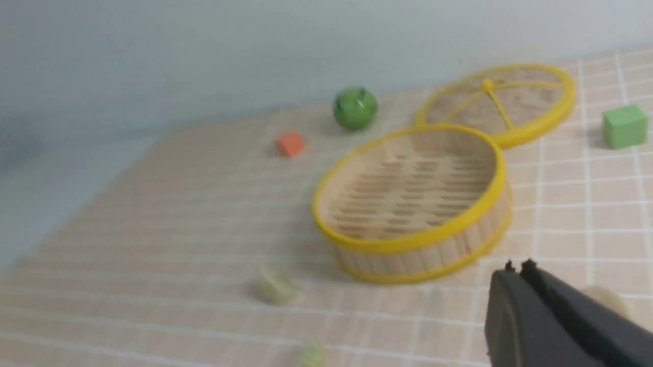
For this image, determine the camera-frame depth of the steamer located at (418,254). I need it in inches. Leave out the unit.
18.2
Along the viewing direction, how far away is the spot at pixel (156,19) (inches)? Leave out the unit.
37.4
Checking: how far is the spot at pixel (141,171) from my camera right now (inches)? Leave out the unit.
39.7
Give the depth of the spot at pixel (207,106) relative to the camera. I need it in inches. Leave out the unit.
41.8
